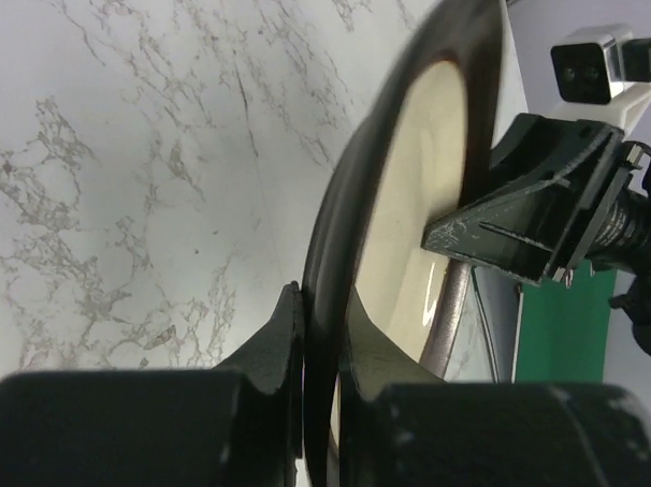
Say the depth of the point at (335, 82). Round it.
44 centimetres
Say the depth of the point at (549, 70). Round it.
71 centimetres
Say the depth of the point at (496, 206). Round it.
24 centimetres
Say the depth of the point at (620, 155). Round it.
23 centimetres
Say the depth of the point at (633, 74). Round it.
25 centimetres
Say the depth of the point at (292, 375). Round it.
7 centimetres
